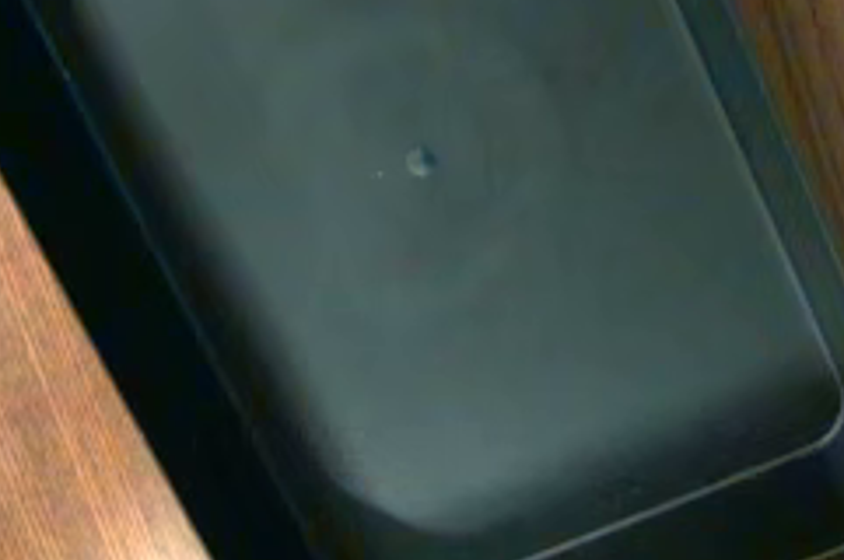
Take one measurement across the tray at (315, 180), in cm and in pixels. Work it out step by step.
True size ≈ 19.4 cm
Endpoints: (69, 288), (728, 2)
Size in the image = √((728 - 69)² + (288 - 2)²) = 718 px
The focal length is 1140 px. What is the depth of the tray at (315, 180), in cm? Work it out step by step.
Depth = focal length · true size / size in the image = 1140 · 19.4 / 718 = 30.8 cm
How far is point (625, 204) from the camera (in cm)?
32.5
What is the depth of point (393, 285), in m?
0.333
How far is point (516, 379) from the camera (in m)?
0.337
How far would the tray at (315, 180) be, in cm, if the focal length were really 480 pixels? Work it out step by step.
Depth = focal length · true size / size in the image = 480 · 19.4 / 718 = 13.0 cm
